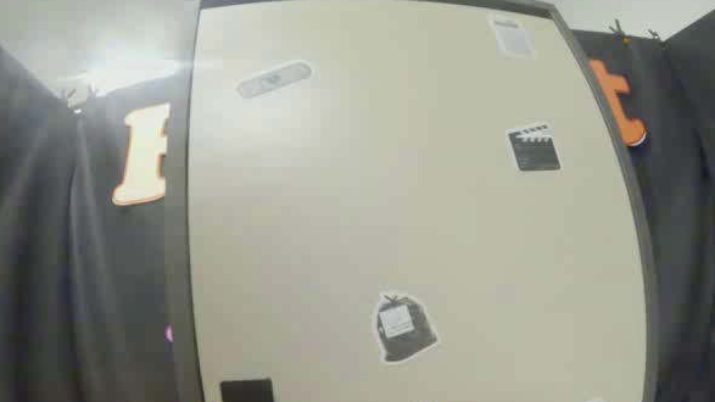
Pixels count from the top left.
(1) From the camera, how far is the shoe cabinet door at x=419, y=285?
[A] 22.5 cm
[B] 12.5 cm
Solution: [A]
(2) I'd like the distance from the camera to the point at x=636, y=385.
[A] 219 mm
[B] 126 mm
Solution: [A]
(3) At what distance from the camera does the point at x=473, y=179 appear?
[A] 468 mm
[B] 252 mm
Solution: [B]
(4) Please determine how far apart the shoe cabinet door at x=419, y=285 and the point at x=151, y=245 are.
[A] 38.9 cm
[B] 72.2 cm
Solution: [B]
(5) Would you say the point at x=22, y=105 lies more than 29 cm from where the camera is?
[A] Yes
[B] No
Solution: [A]
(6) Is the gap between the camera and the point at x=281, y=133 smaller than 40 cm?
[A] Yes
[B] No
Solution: [A]
